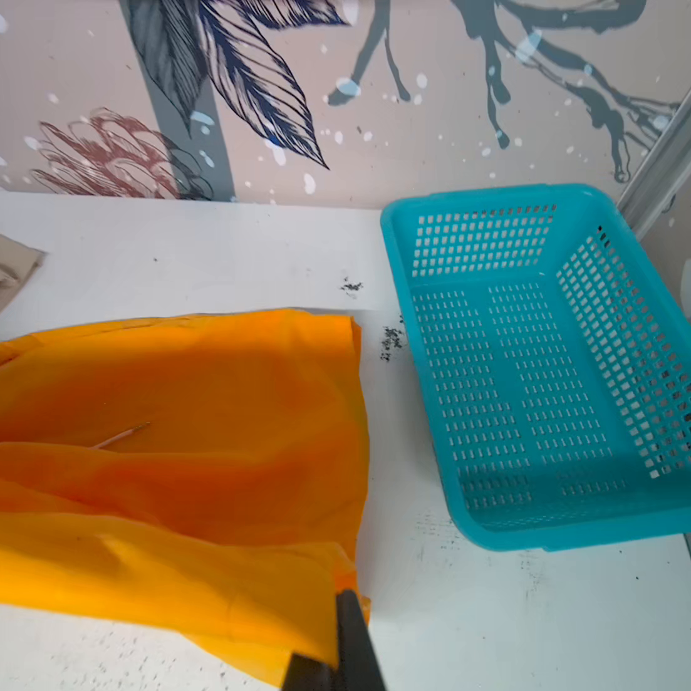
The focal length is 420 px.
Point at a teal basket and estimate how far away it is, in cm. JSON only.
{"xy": [596, 440], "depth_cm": 44.7}
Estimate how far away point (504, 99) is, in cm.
50.8
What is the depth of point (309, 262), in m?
0.571
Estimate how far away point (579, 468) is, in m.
0.433
